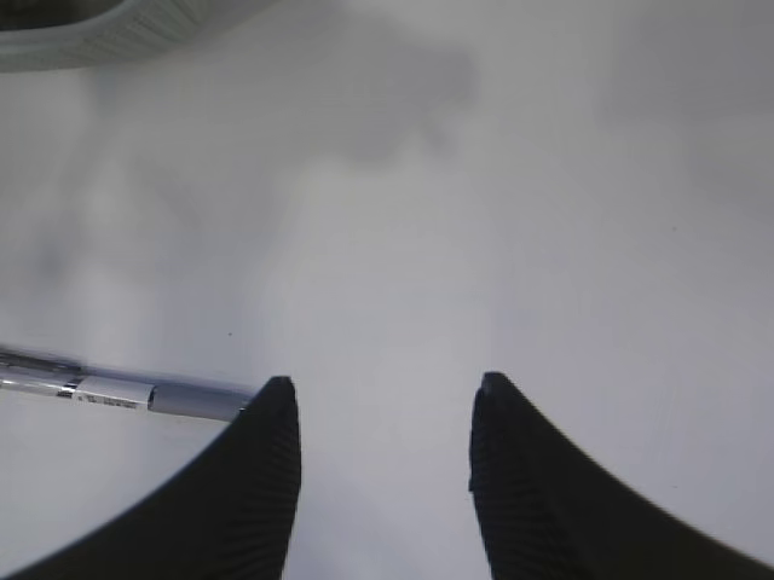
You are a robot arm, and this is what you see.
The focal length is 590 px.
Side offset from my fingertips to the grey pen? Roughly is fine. Just about 16 centimetres left.
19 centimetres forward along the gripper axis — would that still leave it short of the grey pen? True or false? False.
